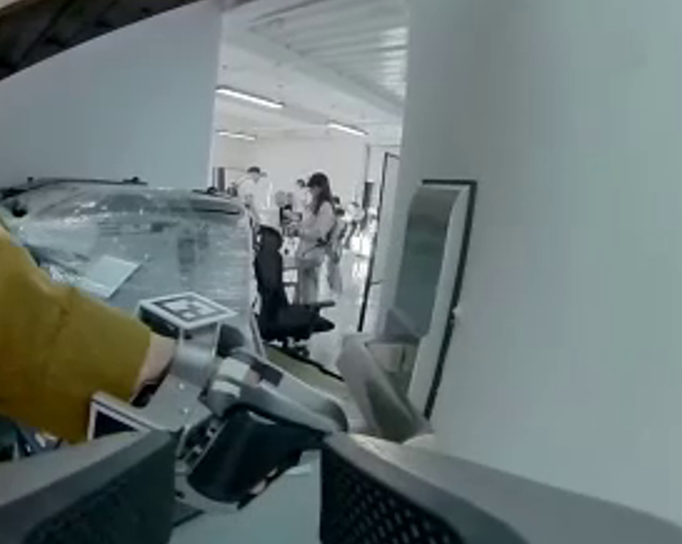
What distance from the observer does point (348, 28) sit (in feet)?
8.518

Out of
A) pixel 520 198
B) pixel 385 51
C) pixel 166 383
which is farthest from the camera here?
pixel 385 51

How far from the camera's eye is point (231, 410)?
25.1 cm

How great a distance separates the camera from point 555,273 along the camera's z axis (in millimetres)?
159

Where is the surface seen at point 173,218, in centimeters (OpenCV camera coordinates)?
(-40.5, -13.3, 85.3)

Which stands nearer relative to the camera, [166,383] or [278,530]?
[166,383]

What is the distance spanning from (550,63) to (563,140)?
0.038m

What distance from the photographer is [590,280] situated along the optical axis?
141mm

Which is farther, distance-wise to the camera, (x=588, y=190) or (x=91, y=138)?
(x=91, y=138)

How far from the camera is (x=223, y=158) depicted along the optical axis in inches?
162.87

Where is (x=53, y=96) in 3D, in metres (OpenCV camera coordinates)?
(-1.373, -0.884, 1.397)

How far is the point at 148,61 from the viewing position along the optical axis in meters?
1.789

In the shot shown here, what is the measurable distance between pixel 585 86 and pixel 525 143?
0.042 metres

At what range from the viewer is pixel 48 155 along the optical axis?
57.55 inches

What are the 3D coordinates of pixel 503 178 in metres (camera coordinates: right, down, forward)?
(0.086, -0.048, 0.194)

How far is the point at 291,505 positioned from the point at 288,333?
1.633 meters

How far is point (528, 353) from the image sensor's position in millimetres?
171

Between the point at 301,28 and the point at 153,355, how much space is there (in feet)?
10.149

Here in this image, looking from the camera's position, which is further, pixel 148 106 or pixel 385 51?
pixel 385 51

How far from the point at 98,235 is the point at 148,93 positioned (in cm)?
159.0

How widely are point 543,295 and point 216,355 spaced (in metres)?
0.216

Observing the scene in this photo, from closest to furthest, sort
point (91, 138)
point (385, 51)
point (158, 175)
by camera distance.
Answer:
1. point (91, 138)
2. point (158, 175)
3. point (385, 51)

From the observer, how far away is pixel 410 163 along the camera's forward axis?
0.290m
